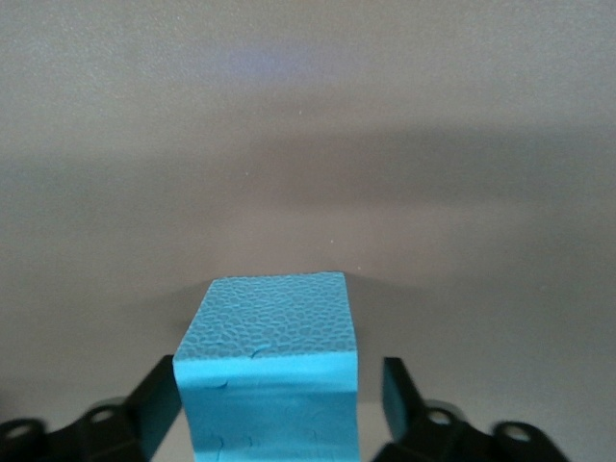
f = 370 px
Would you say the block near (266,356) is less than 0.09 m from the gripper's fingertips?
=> yes
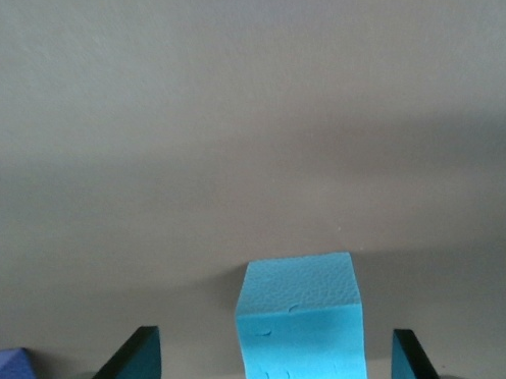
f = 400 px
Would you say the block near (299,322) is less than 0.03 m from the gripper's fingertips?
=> yes
